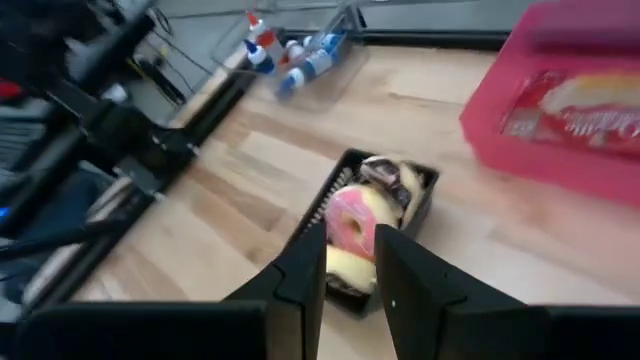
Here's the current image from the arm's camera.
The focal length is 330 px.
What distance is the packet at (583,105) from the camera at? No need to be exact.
13 inches

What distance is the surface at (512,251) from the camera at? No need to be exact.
12 inches

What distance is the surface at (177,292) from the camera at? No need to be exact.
18 inches

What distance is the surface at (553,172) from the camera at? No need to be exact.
11 inches

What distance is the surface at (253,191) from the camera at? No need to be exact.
20 inches

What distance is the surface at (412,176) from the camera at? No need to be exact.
12 inches

